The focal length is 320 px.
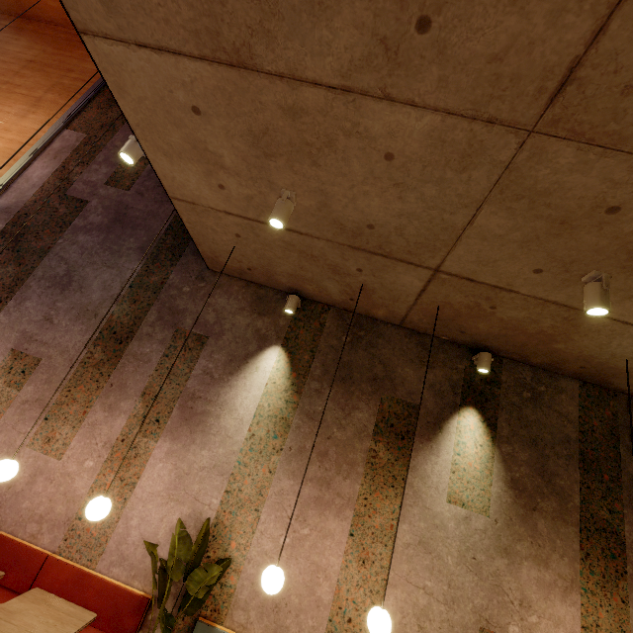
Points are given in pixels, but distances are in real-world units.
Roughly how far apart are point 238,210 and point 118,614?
4283mm

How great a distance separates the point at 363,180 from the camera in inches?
98.0

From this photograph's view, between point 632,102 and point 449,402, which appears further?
point 449,402

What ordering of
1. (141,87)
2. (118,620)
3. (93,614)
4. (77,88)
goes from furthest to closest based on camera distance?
(77,88) → (118,620) → (93,614) → (141,87)

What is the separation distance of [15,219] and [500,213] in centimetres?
703

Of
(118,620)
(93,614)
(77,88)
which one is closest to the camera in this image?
(93,614)

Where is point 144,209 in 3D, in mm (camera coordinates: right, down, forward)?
(-2906, -1817, 5359)

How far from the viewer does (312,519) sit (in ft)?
11.8

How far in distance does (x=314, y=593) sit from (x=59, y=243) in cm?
602

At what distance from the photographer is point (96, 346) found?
439 cm

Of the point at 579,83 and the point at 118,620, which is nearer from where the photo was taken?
the point at 579,83

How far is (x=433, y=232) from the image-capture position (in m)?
2.75

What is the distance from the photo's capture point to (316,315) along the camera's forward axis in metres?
4.63

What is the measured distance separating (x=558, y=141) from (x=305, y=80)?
154cm

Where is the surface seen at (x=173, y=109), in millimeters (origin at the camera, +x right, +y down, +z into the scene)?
(-1110, -1610, 2459)

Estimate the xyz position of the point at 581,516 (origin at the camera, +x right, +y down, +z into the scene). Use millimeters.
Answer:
(3061, 2317, 3662)

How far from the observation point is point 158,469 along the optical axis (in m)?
3.79

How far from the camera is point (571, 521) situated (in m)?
3.64

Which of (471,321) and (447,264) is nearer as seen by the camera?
(447,264)

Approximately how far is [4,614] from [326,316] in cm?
409

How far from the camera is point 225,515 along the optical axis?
11.8ft

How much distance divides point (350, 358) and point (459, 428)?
1.63 meters

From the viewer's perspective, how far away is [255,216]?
10.9ft
